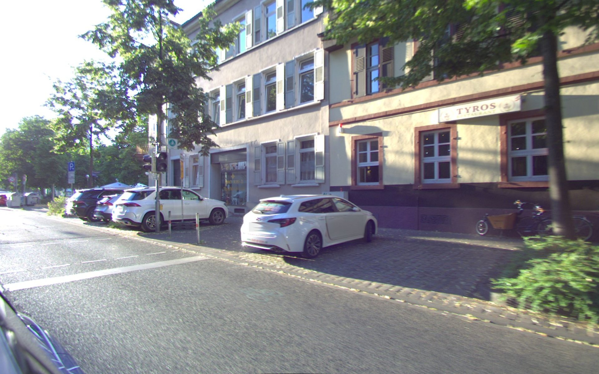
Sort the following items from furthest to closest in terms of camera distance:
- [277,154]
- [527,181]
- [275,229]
[277,154], [527,181], [275,229]

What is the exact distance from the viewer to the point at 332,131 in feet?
46.4

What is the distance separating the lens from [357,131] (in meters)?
13.3

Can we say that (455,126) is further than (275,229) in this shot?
Yes

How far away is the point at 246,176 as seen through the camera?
1809 cm

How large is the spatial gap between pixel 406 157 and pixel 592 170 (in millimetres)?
5166

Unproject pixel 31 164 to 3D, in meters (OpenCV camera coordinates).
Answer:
(-27.85, -2.24, 32.94)

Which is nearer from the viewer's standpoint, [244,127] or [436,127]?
[436,127]

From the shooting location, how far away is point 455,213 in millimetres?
10681

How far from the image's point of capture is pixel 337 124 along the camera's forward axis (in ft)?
45.8

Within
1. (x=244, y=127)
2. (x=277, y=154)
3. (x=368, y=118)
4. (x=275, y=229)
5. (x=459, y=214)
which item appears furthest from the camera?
(x=244, y=127)

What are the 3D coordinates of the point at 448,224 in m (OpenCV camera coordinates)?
(5.35, 1.31, 10.85)

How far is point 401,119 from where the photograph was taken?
12012 mm

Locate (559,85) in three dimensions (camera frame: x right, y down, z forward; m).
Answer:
(4.52, -1.66, 5.32)

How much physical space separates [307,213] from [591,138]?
812 cm

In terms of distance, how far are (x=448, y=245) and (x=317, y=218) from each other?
391cm

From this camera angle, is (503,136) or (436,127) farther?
(436,127)

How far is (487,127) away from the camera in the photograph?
1009 cm

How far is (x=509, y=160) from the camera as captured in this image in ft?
32.1

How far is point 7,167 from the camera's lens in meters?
38.3

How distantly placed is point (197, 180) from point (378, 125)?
1352 cm

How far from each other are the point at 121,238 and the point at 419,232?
1044 centimetres

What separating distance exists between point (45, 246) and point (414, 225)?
1193 centimetres
